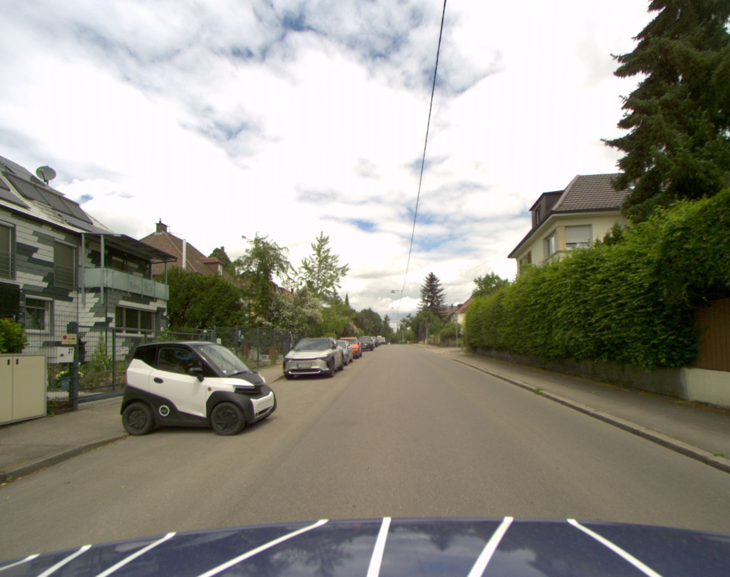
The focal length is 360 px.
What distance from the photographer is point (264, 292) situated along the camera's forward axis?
83.4 ft

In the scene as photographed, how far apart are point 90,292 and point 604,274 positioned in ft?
70.1

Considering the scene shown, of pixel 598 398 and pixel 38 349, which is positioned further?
pixel 598 398

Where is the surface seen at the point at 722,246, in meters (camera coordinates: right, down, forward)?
(5.21, -0.59, 5.01)

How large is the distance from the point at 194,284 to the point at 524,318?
21975 millimetres

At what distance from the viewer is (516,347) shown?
13817 mm

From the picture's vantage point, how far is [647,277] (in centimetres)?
689

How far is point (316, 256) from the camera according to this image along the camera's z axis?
33944mm

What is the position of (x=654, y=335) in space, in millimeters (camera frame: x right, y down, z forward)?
(5773, 931, 6709)

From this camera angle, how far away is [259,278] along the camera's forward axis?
2539cm

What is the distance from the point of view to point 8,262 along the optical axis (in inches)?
618

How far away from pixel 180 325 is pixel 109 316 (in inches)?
348

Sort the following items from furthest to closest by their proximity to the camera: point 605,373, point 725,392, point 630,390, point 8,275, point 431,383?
1. point 8,275
2. point 431,383
3. point 605,373
4. point 630,390
5. point 725,392

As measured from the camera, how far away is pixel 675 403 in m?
6.47

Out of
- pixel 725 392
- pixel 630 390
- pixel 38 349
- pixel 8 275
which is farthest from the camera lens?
pixel 8 275

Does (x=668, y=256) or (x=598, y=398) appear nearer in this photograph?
(x=668, y=256)

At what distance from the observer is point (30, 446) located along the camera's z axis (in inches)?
219

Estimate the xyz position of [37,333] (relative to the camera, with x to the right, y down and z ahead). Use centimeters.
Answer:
(-601, 88, 703)

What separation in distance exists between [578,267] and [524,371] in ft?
18.8

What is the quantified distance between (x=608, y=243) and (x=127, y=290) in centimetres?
2320

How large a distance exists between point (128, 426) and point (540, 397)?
8775 millimetres

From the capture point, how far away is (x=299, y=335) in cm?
2431

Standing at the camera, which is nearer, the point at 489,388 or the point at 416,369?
the point at 489,388
